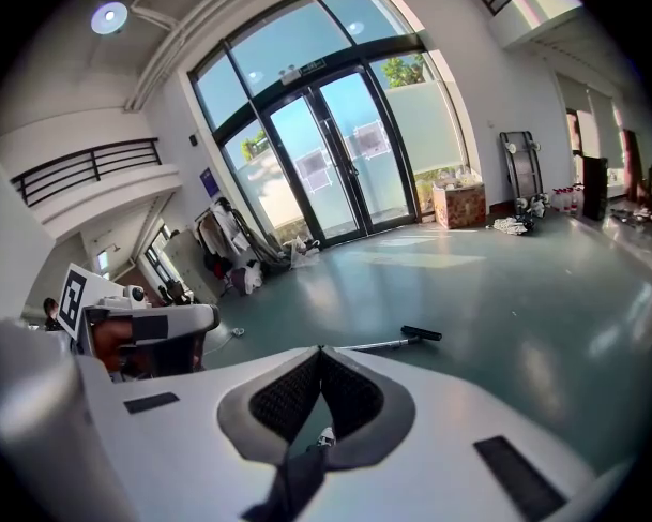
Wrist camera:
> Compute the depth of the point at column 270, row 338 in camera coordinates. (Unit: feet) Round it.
Around 4 feet.
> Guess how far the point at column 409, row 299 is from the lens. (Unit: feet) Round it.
Its depth is about 4 feet.
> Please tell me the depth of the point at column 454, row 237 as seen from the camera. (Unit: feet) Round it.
5 feet.
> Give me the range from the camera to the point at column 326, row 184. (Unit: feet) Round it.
The depth is 8 feet.
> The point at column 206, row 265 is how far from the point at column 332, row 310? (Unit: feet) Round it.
Just about 9 feet.
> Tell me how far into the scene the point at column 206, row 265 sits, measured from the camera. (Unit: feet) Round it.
Estimated at 9 feet.
